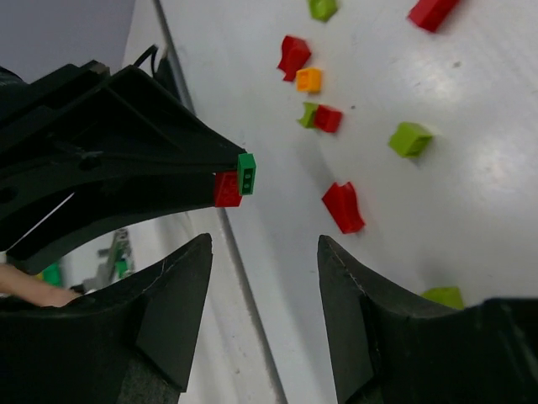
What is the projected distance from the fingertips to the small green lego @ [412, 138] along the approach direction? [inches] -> Roughly 2.4 in.
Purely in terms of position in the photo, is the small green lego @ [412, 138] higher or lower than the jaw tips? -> Higher.
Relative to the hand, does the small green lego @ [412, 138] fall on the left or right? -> Right.
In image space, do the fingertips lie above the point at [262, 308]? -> Yes.
